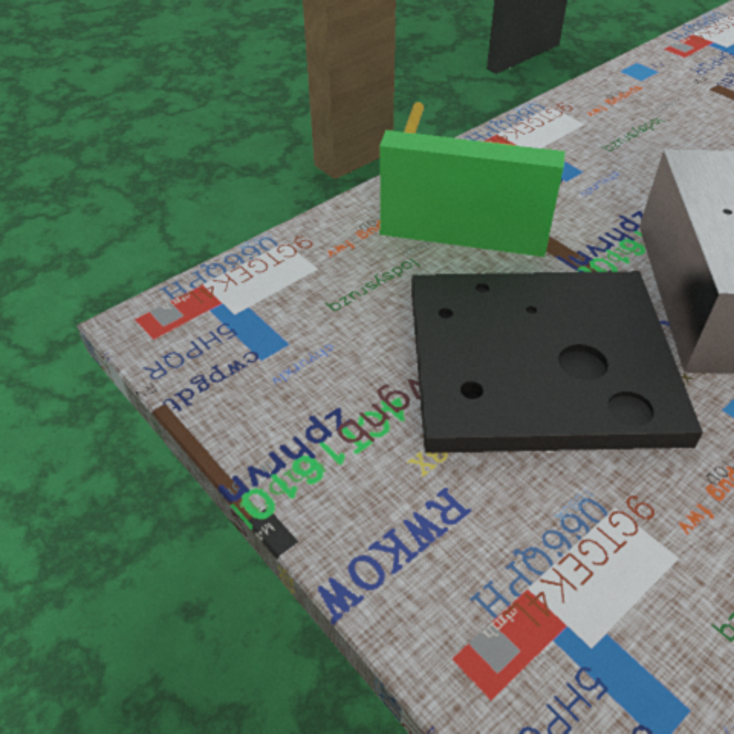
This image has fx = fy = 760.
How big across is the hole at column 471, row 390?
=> About 0.015 metres.
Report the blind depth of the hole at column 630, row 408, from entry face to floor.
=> About 0.004 metres.
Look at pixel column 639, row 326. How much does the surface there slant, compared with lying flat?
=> About 0°.
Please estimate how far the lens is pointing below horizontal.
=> About 48°.
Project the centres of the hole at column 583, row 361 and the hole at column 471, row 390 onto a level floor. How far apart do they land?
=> About 0.078 metres.
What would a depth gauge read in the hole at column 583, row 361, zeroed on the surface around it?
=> About 0.007 metres.
